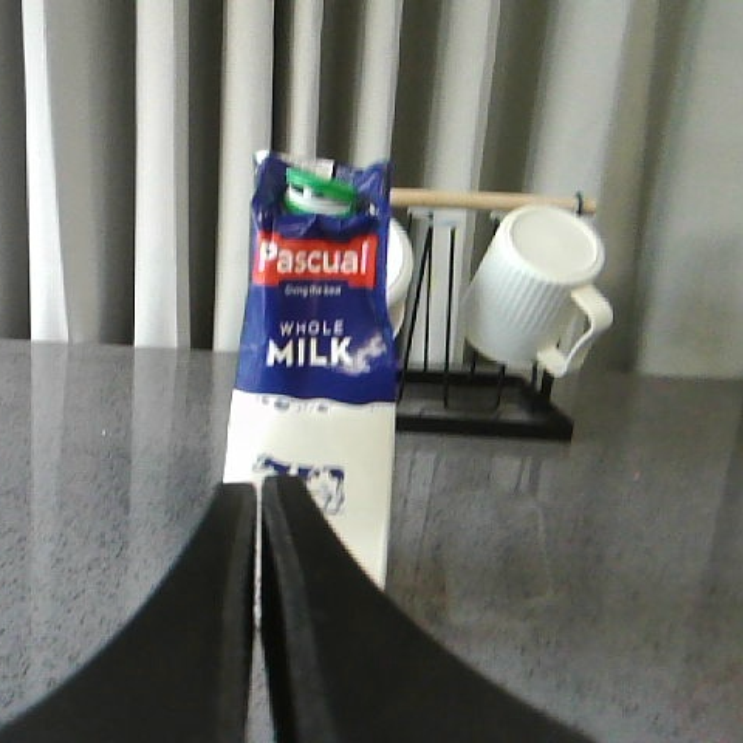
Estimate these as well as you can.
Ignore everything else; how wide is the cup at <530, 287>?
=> roughly 97 mm
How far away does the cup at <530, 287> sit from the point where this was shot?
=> roughly 527 mm
